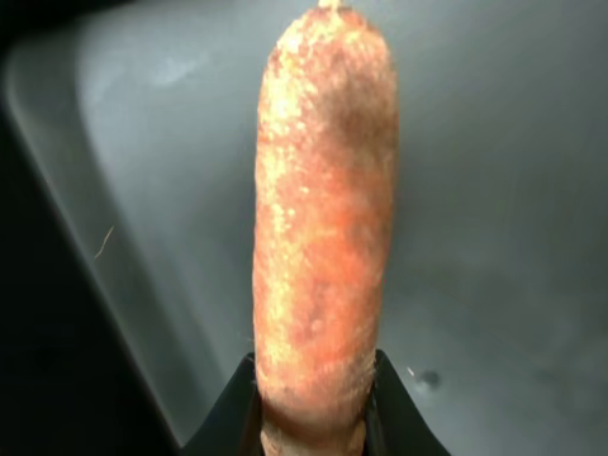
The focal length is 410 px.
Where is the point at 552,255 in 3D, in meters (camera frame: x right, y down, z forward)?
(0.076, 0.008, 0.122)

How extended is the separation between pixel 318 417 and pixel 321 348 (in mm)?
13

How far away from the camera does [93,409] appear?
0.366 ft

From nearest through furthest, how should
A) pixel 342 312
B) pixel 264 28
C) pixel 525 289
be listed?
pixel 342 312
pixel 264 28
pixel 525 289

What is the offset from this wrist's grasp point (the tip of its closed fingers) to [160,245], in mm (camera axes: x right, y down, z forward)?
(-43, -29, 24)

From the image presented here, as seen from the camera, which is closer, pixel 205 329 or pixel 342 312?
pixel 342 312

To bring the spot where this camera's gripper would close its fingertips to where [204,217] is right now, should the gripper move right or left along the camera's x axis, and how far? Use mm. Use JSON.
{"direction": "left", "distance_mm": 30}

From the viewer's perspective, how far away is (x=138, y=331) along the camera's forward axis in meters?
0.126

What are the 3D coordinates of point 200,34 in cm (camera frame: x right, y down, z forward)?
(-2.6, -4.8, 10.3)

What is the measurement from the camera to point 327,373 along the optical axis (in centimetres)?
6.7

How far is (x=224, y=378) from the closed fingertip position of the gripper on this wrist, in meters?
0.048

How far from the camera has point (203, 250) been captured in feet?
0.391

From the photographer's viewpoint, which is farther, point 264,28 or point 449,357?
point 449,357

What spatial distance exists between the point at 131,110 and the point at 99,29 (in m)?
0.020

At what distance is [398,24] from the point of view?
0.104 meters

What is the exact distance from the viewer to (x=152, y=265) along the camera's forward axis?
0.395 ft

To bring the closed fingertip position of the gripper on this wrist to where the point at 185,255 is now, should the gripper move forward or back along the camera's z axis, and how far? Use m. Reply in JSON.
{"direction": "forward", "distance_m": 0.024}

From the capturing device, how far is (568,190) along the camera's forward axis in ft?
0.382

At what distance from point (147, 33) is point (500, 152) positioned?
99 mm

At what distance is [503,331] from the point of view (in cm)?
12.9

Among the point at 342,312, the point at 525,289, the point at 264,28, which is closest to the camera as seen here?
the point at 342,312

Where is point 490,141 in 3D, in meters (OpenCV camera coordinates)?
(0.052, -0.024, 0.112)

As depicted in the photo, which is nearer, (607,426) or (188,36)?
(188,36)

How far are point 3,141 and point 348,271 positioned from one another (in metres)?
0.098

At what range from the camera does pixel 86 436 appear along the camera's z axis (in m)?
0.108

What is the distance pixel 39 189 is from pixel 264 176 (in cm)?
8.0

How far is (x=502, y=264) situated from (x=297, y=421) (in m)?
0.084
